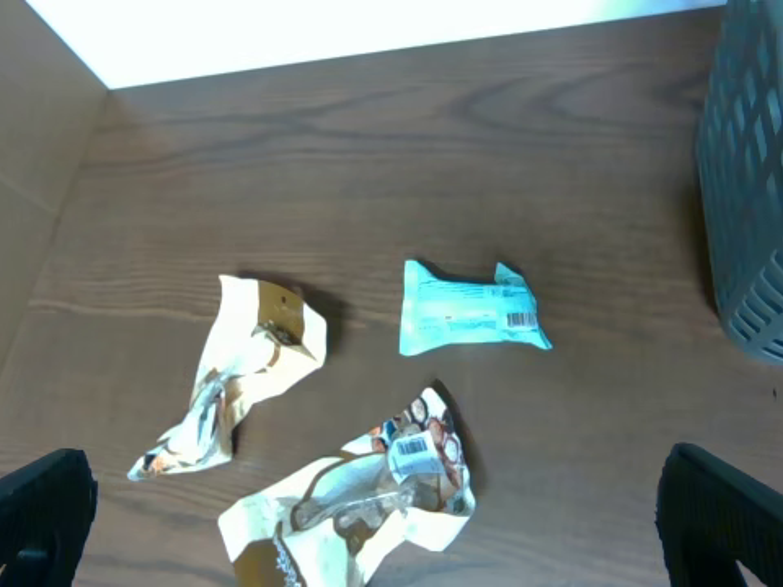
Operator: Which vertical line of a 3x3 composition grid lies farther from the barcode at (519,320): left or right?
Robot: Left
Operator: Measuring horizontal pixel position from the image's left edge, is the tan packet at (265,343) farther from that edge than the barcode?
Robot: No
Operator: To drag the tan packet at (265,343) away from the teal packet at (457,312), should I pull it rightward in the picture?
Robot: No
